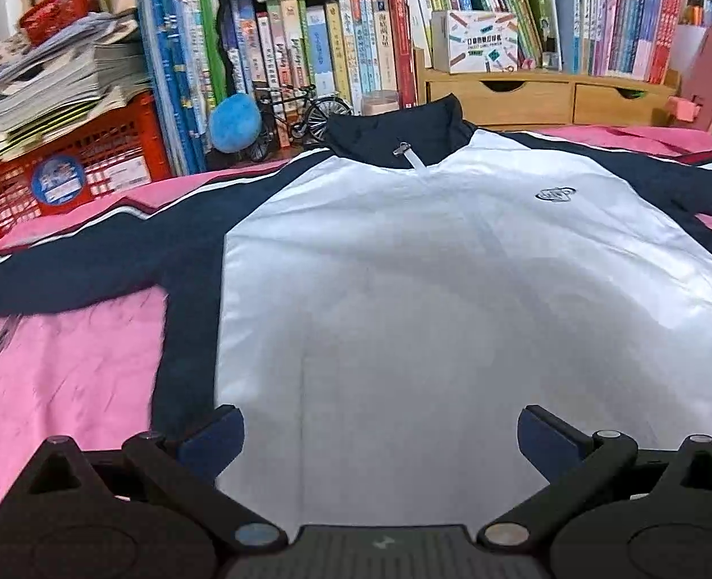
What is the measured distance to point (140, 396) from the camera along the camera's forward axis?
225mm

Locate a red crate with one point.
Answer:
(67, 172)

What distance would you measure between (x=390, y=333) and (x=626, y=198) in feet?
0.901

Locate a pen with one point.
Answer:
[2,337]

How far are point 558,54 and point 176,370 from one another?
671 mm

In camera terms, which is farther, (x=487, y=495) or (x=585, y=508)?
(x=487, y=495)

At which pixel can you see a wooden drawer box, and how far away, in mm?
(544, 98), 540 mm

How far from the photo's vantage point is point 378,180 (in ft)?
1.345

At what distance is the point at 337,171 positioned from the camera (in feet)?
1.435

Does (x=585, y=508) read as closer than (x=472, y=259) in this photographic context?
Yes

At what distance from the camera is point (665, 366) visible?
17.9cm

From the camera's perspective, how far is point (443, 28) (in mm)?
489

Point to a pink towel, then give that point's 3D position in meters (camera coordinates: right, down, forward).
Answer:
(44,370), at (-0.236, 0.057, 0.252)

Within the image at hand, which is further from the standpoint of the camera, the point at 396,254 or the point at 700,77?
the point at 700,77

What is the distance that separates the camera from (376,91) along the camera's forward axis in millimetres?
557

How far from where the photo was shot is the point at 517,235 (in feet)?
0.977

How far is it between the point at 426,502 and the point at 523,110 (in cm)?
57.2

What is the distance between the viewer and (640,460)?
74mm

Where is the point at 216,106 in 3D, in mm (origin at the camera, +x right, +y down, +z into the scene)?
(-189, -245, 514)

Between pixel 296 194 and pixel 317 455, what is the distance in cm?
28.7

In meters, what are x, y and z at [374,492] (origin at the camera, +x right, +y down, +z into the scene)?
(0.006, 0.077, 0.150)
